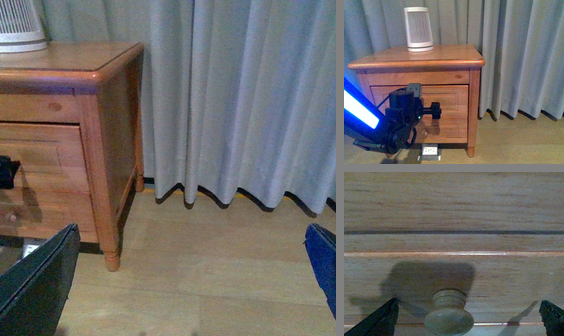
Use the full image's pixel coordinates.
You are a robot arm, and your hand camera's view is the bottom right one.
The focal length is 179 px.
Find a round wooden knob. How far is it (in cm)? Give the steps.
Location: (449, 317)
Edge pixels: (428, 313), (470, 313)
Apparent size = 470 - 428 = 42 px
Real size: about 2.0 cm
Distance = focal length * real size / apparent size = 179 * 2.0 / 42 = 8.5 cm
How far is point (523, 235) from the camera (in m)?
0.069
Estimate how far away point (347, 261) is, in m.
0.076
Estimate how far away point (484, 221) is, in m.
0.065
